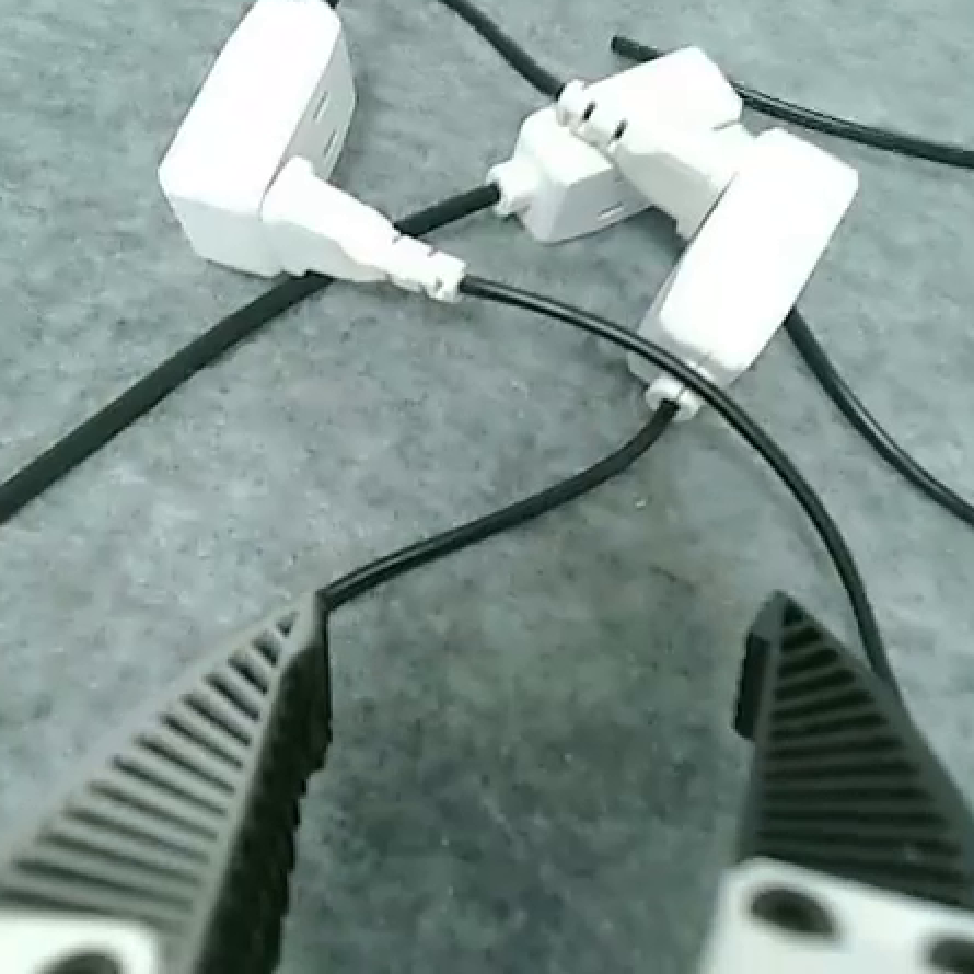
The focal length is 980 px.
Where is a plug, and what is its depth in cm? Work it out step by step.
Location: (274, 99)
Edges: (202, 254), (328, 7)
Span in pixels = √((328 − 202)² + (254 − 7)²) = 277 px
True span ≈ 5.4 cm
Depth = focal length × true span ÷ span in pixels = 980 × 5.4 ÷ 277 = 19.1 cm
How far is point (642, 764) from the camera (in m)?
0.17
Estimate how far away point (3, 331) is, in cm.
19.2
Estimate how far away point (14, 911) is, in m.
0.07
